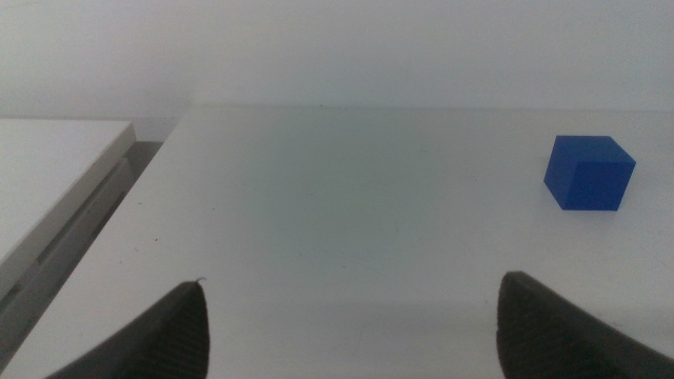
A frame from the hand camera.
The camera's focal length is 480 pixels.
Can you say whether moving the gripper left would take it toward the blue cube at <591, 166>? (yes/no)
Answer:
no
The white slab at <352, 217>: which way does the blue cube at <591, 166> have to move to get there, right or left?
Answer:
left
